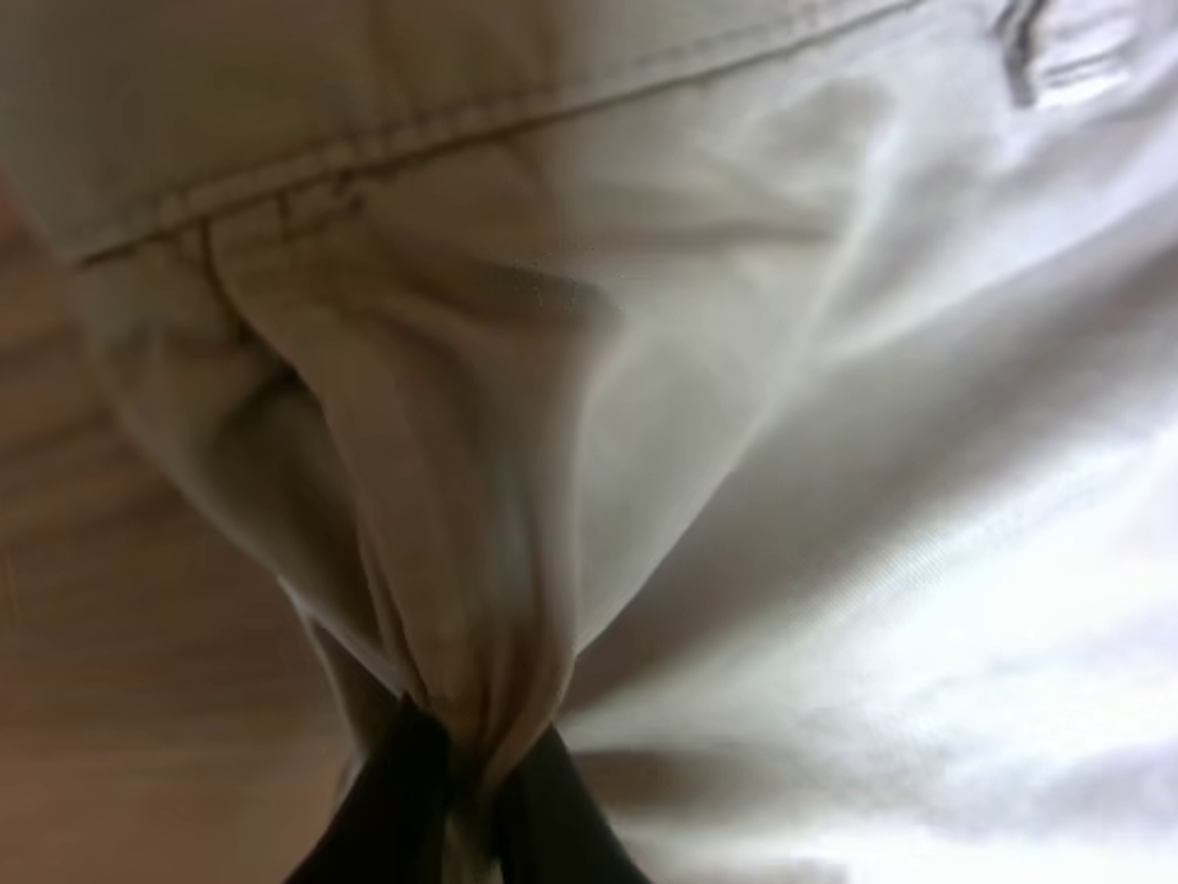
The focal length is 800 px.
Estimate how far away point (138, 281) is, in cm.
11.9
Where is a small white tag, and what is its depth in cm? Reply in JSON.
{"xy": [1088, 72], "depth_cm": 10.8}
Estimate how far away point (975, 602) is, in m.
0.15
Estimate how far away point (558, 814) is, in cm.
6.4
